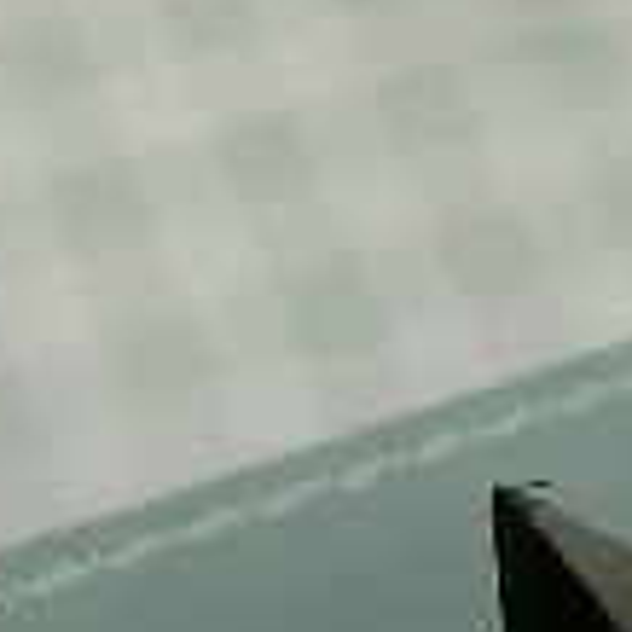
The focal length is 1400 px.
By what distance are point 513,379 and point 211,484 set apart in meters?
0.140

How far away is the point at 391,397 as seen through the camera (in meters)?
0.606

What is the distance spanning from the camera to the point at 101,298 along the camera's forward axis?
0.600 m

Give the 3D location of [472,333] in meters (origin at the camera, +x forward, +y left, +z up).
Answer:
(0.617, -0.069, -0.008)

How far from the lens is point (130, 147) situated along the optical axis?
24.32 inches

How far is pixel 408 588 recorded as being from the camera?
0.587 meters

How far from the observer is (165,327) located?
601mm

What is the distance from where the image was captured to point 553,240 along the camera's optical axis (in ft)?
2.074

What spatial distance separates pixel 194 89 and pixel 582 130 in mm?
179

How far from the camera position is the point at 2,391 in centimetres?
58.5

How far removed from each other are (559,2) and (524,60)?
35mm

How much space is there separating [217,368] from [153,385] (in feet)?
0.093

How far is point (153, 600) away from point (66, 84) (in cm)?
23.2

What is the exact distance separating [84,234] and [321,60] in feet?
0.447

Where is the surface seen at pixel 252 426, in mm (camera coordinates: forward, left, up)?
(596, 27, -47)

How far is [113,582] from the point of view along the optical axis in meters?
0.572

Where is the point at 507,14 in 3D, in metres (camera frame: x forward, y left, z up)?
(0.657, -0.089, 0.141)

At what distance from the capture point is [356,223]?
0.622 m
